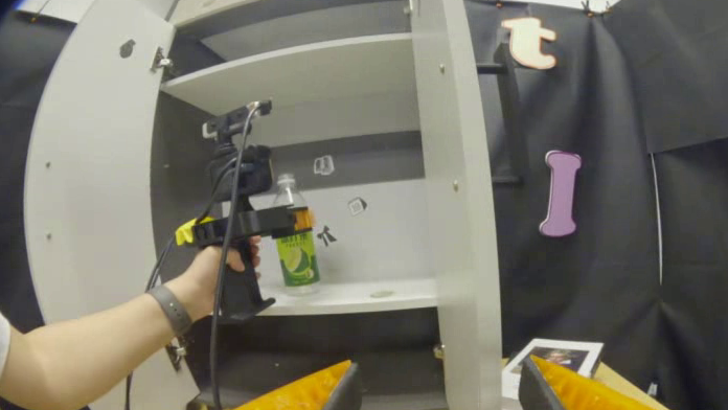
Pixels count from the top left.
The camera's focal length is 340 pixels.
1. Which is further into the scene, the point at (476, 192) or the point at (366, 83)?
The point at (366, 83) is farther.
2. Measure the straight-line distance from the point at (476, 192) to the point at (623, 179).
Around 37.1 inches, point to point.
3. How far from the camera would you say the point at (462, 150) is?
I'd estimate 7.4 inches.
4. Guess how far the point at (666, 332) is from the lens.
The depth is 25.9 inches.
5. Which object has the greater depth, the point at (623, 179) or the point at (237, 221)?
The point at (623, 179) lies farther out.
